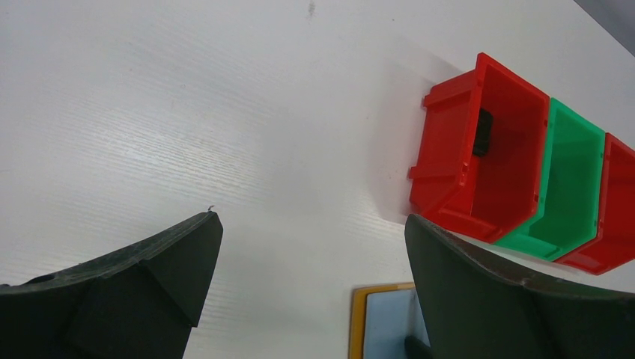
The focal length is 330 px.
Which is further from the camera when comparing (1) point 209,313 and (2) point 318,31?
(2) point 318,31

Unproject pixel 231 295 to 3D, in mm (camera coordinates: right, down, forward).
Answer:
(-80, 99, 284)

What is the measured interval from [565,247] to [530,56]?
0.284 m

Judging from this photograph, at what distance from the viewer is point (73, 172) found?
24.0cm

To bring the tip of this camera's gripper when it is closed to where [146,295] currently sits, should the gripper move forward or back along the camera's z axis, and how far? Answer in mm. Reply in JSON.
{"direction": "back", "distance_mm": 61}

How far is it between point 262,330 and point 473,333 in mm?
251

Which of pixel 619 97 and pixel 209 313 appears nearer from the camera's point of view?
pixel 209 313

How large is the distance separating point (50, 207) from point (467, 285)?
279 millimetres

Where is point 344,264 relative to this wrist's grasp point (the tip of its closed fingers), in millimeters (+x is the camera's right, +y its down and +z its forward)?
(27, 67, 184)

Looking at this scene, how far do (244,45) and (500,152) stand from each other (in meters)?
0.323

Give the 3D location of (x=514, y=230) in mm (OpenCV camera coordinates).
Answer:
(218, 53, 364)

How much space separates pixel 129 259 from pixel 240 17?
277mm

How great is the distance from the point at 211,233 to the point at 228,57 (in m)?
0.211

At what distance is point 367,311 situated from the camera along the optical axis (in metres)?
0.337

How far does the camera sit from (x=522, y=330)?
60 mm

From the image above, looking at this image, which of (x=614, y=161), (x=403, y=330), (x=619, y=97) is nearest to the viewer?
(x=403, y=330)

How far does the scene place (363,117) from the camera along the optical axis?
35.2 centimetres

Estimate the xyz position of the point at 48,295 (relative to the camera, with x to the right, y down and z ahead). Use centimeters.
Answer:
(-4.9, 2.0, 5.8)

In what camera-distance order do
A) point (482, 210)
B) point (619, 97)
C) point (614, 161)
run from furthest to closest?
point (619, 97)
point (614, 161)
point (482, 210)

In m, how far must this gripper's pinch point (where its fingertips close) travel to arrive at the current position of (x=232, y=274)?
0.167

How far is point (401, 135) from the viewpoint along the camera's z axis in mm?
374

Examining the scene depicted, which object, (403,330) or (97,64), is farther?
(403,330)

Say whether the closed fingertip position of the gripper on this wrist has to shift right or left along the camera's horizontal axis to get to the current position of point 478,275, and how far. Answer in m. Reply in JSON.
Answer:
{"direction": "right", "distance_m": 0.043}

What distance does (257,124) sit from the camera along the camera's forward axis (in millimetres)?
302

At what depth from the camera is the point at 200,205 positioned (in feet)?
0.909

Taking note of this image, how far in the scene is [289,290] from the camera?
1.006ft

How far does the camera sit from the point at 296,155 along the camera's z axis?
317 mm
